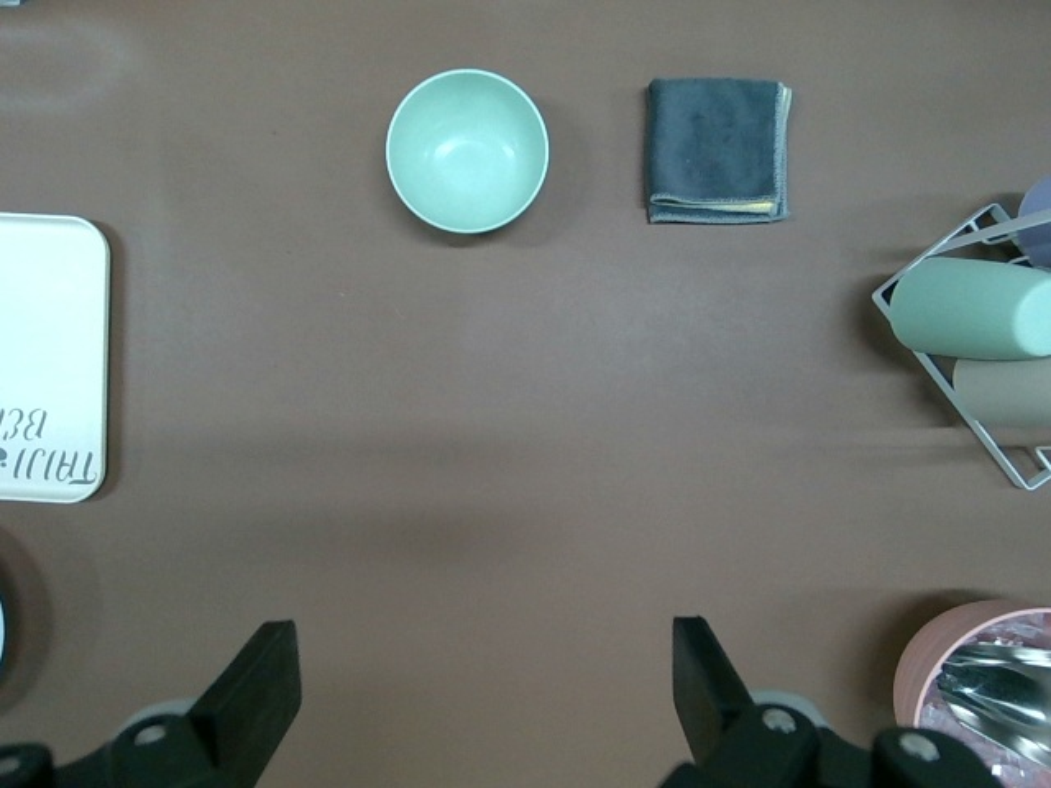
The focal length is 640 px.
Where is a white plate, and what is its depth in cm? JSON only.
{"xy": [53, 255], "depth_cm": 58.6}
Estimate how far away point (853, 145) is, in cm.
56.4
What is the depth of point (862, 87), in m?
0.56
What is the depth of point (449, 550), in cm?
59.1
